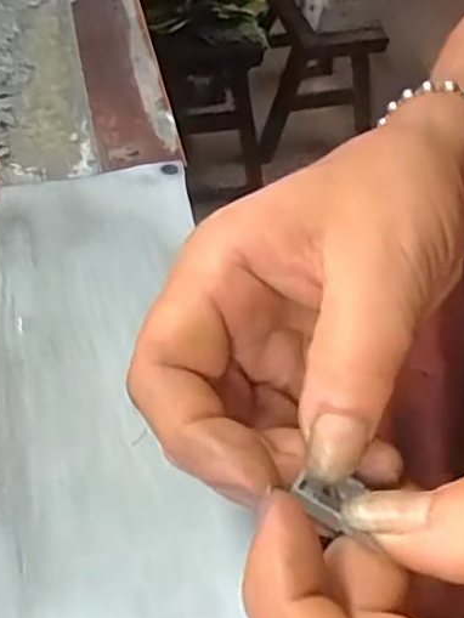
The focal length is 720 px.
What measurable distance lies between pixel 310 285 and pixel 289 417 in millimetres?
39

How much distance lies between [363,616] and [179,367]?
0.067 meters

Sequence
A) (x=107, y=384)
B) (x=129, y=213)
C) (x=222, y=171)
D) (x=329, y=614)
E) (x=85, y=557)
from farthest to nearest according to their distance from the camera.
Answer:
(x=222, y=171)
(x=129, y=213)
(x=107, y=384)
(x=85, y=557)
(x=329, y=614)

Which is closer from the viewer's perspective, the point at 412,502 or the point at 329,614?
the point at 329,614

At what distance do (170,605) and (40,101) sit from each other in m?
0.241

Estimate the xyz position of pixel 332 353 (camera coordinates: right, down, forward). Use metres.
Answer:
(0.023, 0.010, 0.175)

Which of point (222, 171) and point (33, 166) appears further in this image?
point (222, 171)

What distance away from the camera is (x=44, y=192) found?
0.295m

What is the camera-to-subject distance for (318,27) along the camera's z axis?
1.144 meters

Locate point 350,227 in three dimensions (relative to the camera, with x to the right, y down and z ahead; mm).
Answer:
(30, -21, 187)

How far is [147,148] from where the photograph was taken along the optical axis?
32.2cm

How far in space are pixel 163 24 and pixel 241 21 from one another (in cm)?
11.0

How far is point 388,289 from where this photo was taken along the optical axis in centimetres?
17.8

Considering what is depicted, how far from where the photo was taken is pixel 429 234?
0.186m

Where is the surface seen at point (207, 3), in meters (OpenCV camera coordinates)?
(-0.035, -0.419, 0.978)

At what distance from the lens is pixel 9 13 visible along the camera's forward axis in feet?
1.256

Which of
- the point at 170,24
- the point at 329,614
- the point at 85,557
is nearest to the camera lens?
the point at 329,614

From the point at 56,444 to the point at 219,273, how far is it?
8.7 centimetres

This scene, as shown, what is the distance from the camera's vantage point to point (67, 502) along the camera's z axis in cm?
21.9

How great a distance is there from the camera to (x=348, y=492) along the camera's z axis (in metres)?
0.177

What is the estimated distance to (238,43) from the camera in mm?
987

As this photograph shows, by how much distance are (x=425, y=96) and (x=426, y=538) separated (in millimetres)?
157

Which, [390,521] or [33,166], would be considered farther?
[33,166]
